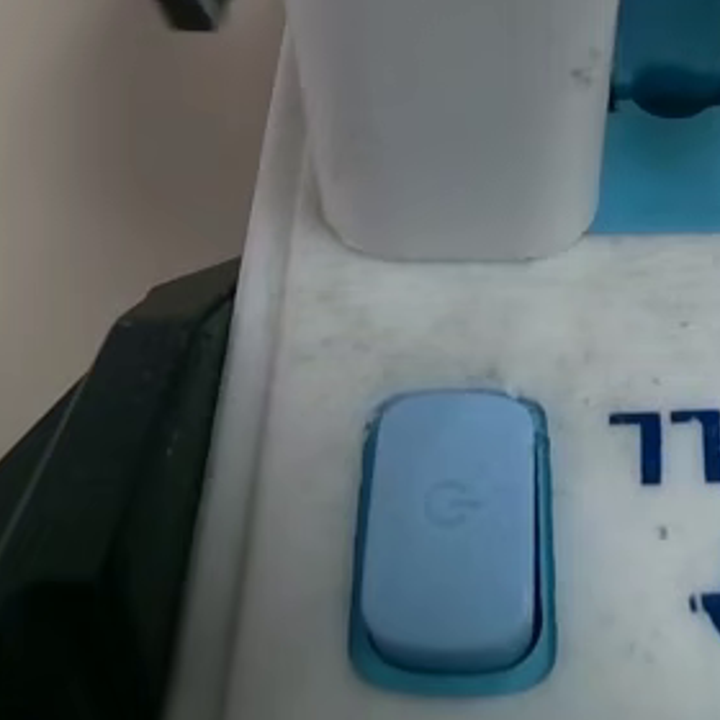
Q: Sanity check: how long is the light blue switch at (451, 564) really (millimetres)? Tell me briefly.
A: 19 mm.
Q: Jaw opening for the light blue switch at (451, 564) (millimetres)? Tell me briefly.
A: The light blue switch at (451, 564): about 12 mm.
